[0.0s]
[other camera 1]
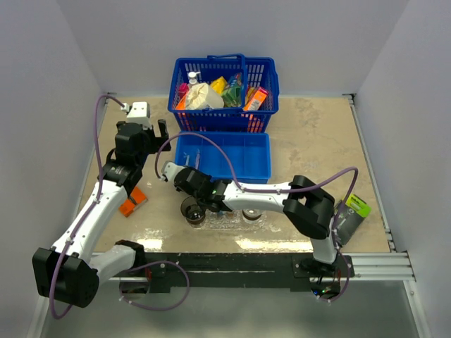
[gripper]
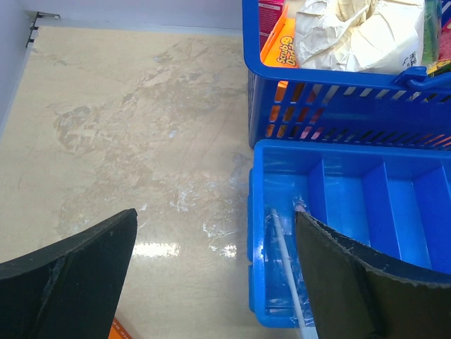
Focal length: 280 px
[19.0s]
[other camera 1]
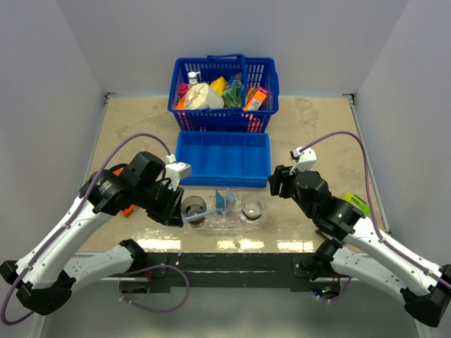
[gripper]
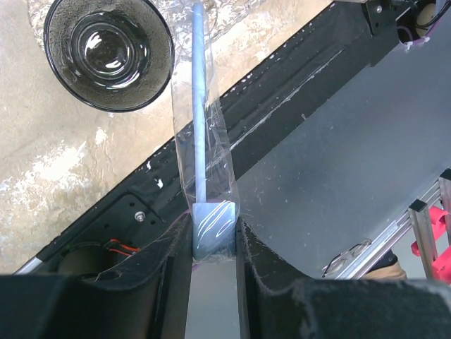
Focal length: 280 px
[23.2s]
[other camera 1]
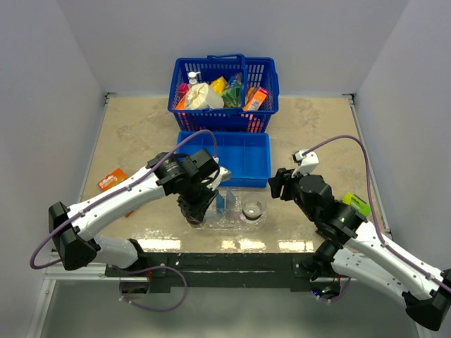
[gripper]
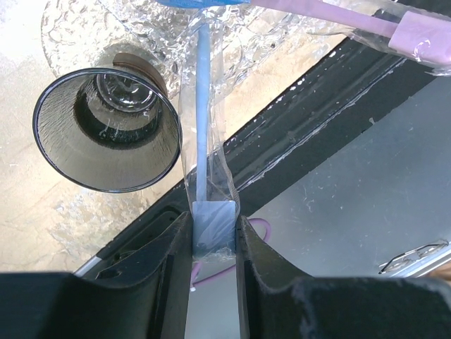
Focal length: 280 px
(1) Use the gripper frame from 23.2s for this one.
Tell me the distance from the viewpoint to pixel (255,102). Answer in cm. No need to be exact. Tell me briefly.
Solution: 29 cm.
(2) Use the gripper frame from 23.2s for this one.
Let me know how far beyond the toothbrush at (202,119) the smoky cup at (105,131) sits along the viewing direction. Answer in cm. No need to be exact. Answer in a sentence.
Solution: The smoky cup at (105,131) is 7 cm farther back.
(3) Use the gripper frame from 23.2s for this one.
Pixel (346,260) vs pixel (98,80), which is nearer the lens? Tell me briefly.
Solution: Closer: pixel (98,80)
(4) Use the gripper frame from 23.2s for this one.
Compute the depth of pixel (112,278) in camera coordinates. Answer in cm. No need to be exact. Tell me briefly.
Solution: Close to 6 cm.
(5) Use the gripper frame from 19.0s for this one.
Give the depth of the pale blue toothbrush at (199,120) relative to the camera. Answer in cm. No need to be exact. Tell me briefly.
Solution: Roughly 15 cm from the viewpoint.
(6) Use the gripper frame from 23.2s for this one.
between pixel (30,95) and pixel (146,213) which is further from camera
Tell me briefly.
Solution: Looks like pixel (146,213).
